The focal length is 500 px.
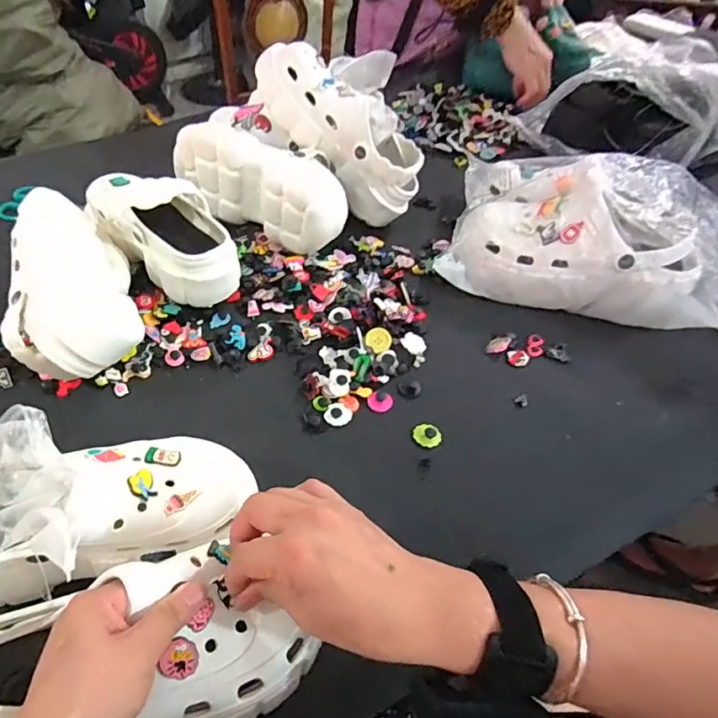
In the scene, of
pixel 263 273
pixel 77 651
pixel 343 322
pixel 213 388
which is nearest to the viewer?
pixel 77 651

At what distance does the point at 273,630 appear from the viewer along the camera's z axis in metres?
0.312

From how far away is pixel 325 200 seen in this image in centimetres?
64.0

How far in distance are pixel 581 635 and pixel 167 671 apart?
0.232 metres

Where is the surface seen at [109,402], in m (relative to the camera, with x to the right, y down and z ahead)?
(-0.272, 0.047, 0.500)

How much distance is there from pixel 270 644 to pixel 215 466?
0.144 metres

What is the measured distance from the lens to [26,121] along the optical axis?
1.990 metres

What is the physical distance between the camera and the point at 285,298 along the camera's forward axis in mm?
627

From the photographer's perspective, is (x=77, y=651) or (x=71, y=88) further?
(x=71, y=88)

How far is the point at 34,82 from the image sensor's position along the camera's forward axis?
193.5 centimetres

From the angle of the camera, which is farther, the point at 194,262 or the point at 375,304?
the point at 375,304

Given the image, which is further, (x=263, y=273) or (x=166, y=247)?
(x=263, y=273)

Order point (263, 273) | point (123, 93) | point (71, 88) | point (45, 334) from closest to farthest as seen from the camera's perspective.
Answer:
point (45, 334)
point (263, 273)
point (71, 88)
point (123, 93)

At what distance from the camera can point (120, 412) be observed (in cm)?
49.4

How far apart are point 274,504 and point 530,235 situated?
474 mm

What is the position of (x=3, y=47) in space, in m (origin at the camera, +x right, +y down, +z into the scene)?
(-1.358, -1.176, 1.808)

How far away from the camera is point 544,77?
0.957 meters

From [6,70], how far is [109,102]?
43.0 cm

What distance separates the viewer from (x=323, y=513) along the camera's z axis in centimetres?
28.1

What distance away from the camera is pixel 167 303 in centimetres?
59.5

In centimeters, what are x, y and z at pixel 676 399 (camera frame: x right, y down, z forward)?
(31.6, 4.6, 58.3)

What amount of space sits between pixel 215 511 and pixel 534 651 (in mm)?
225

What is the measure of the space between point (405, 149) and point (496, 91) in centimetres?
45.8
